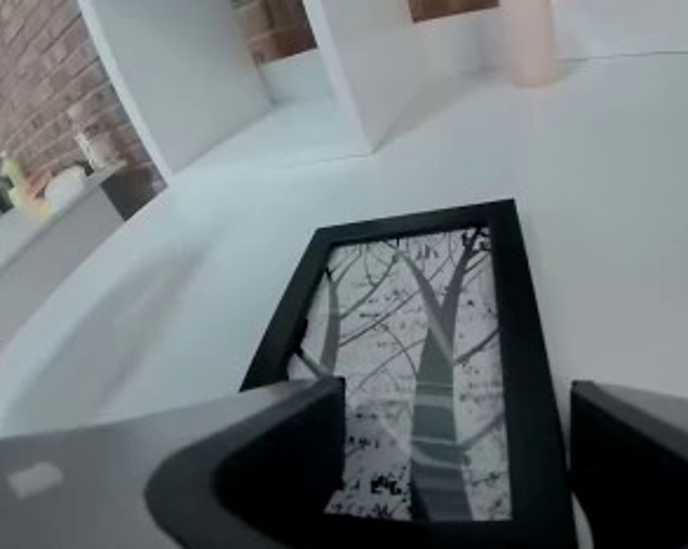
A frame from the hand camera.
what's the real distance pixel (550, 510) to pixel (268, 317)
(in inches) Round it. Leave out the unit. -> 6
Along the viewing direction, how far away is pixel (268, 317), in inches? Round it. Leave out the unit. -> 8
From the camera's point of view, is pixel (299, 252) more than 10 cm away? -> Yes
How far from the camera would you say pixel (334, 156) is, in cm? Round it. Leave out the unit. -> 31
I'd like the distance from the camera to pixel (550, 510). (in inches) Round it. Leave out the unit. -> 4
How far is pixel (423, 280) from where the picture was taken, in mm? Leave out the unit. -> 164
